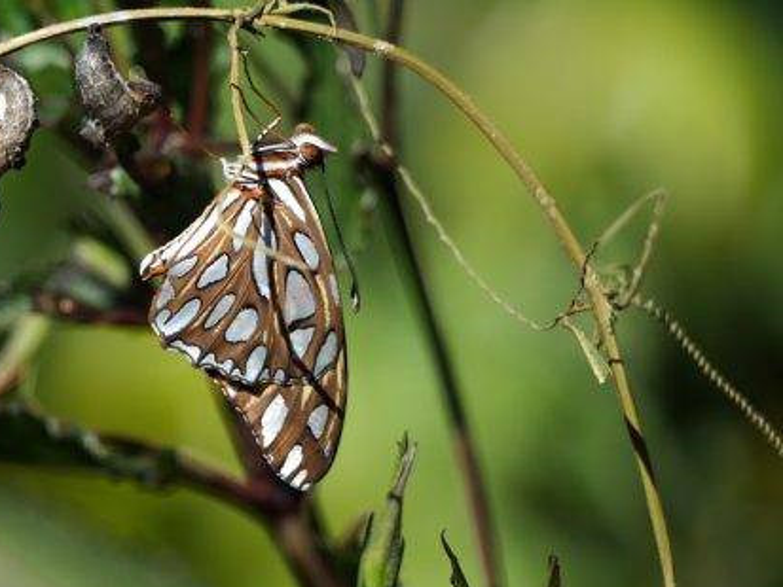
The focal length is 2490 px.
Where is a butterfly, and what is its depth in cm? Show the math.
Pixel: (262, 307)
Edges: (239, 163), (292, 485)
Apparent size = √((292 - 239)² + (485 - 163)²) = 326 px
Real size ≈ 3.8 cm
Depth = focal length · real size / apparent size = 2490 · 3.8 / 326 = 29.0 cm
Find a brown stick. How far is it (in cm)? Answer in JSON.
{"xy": [450, 392], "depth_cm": 34.3}
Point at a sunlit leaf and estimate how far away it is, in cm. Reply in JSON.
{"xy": [33, 559], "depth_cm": 41.6}
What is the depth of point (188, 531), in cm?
52.5
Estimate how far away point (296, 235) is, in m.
0.292
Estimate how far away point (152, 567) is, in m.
0.403
